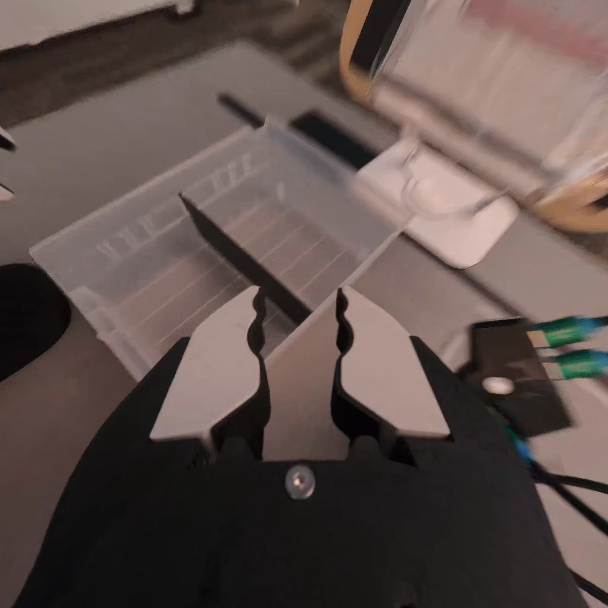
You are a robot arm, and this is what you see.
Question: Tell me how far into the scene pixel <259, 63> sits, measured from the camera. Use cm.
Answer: 52.9

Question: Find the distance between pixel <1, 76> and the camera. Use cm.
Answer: 160.1

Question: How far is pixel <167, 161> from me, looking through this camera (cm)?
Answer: 40.1

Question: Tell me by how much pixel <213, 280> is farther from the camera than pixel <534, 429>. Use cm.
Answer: 12.6

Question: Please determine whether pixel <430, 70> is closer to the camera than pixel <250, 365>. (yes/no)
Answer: No.

